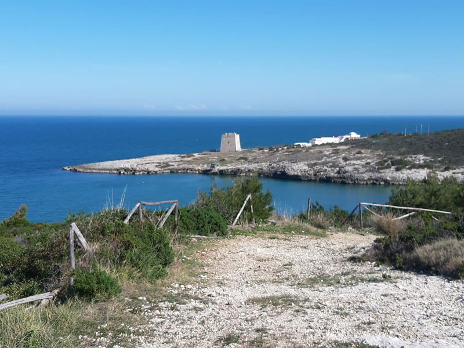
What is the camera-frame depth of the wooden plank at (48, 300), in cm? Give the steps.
Edge pixels: (37, 308), (60, 288)
True size across the view: about 43.9 cm
Size in the image = sqrt((60 - 37)^2 + (308 - 288)^2) = 30 px
Focal length: about 430 px
Distance = focal length * true size / size in the image = 430 * 43.9 / 30 = 629.2 cm
